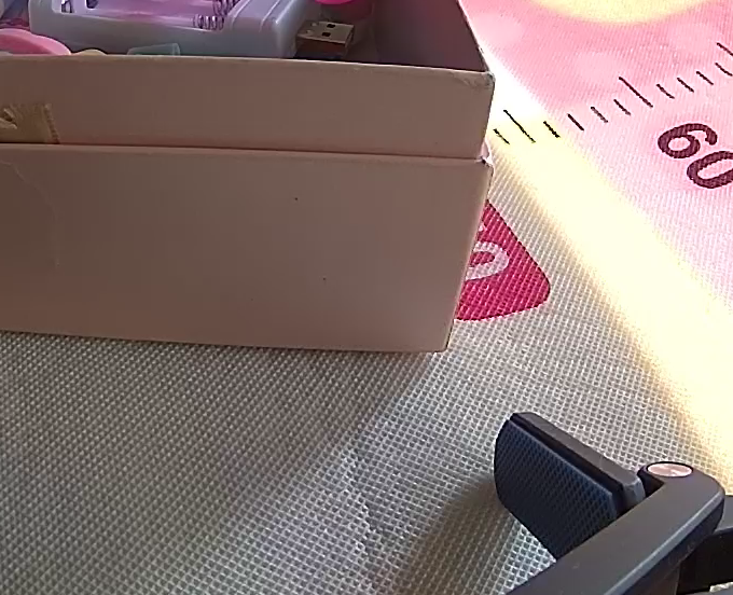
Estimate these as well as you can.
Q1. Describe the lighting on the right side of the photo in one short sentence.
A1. A bright band of light falls across the mat on the right side.

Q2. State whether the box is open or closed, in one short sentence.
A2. The box is open.

Q3. Am I right that the surface at column 663, row 359 is closer to the camera than the surface at column 113, row 506, or not? Write 1 for yes and 0 for no.
A3. 0

Q4. Quick one: depth of the open beige cardboard box at column 49, row 245? (in m) Leave out the unit.
A4. 0.151

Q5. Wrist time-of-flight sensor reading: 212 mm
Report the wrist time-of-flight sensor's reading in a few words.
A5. 212 mm

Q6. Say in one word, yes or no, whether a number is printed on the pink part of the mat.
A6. Yes

